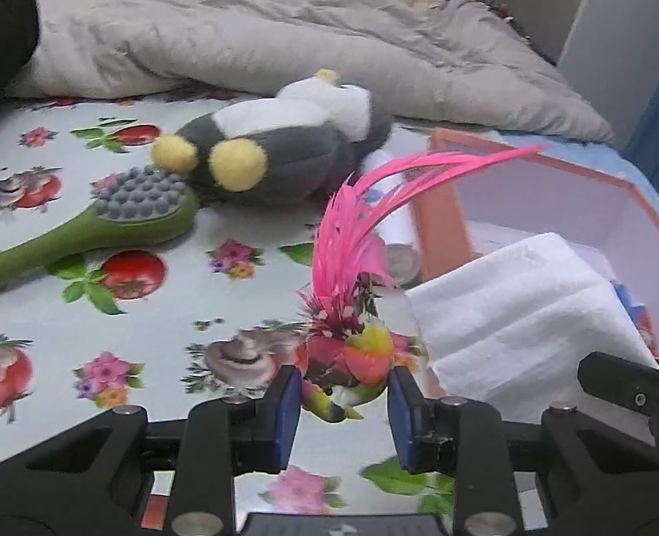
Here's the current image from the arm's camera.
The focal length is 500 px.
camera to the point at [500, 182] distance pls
594 millimetres
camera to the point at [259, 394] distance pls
390 millimetres
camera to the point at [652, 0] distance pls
1666 millimetres
